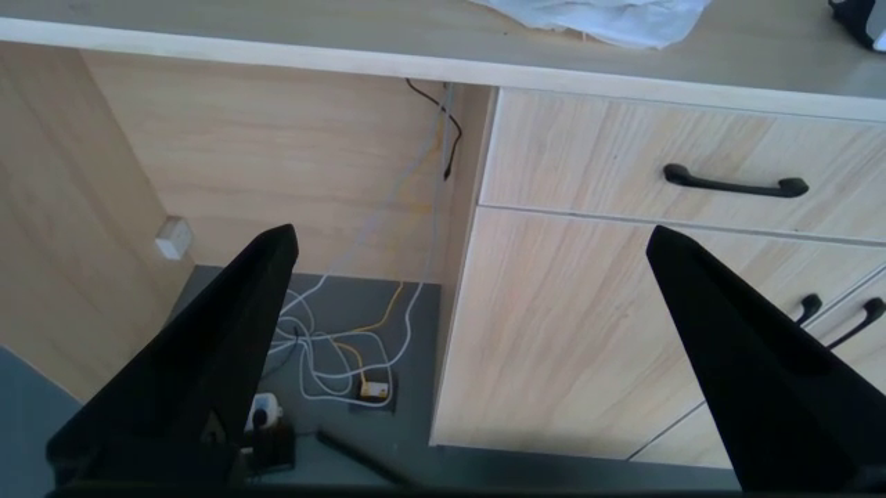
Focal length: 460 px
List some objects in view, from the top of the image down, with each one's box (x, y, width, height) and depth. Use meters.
light wood cabinet: [0, 44, 194, 357]; 0.918 m
light wood cabinet: [482, 89, 404, 152]; 0.405 m
light wood cabinet: [433, 208, 452, 250]; 0.648 m
white wall socket box: [155, 217, 37, 43]; 1.120 m
light wood cabinet: [633, 275, 253, 193]; 0.925 m
black and white object: [350, 372, 47, 42]; 1.118 m
white power strip: [245, 393, 39, 39]; 1.069 m

